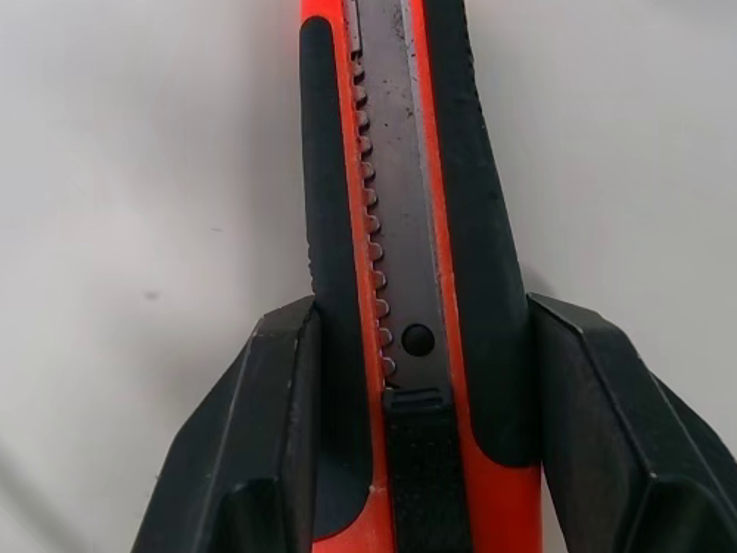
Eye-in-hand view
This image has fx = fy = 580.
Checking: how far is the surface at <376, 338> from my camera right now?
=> I'd say 87 millimetres.
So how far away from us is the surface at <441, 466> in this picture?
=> Close to 82 millimetres.
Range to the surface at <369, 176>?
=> Maybe 95 millimetres.
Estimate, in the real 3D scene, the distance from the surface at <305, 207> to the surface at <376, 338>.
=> My estimate is 25 millimetres.
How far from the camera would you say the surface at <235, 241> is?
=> Approximately 101 millimetres.
